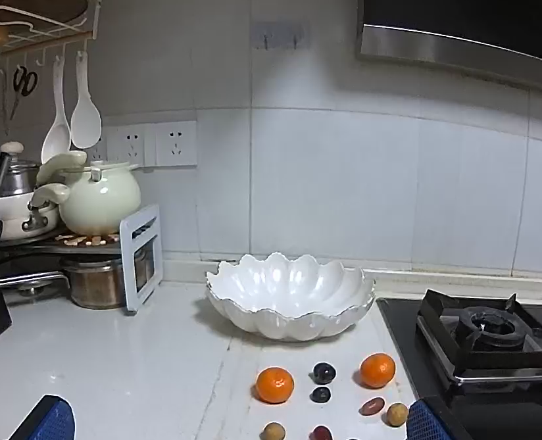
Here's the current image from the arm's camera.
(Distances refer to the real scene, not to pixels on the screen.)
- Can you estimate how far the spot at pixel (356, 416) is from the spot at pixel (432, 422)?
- 37.0 cm
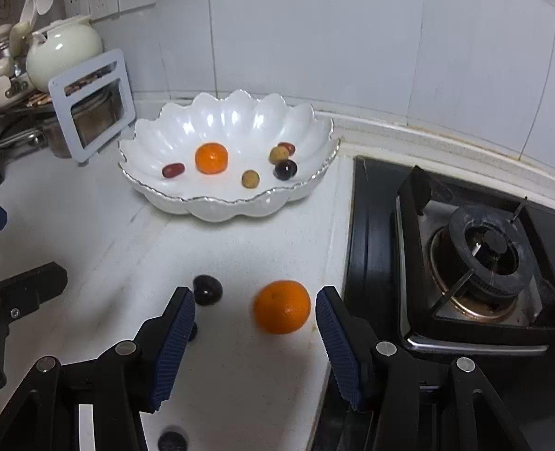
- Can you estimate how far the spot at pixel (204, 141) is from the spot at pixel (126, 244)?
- 21.3 cm
